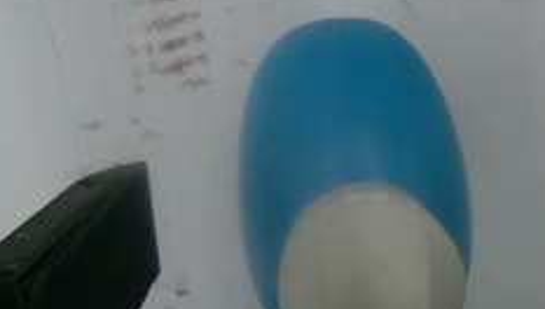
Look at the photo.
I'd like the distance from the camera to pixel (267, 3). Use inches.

10.2 inches

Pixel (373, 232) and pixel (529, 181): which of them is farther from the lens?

pixel (529, 181)

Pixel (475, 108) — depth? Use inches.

10.3 inches

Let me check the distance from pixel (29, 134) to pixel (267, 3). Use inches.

5.6 inches

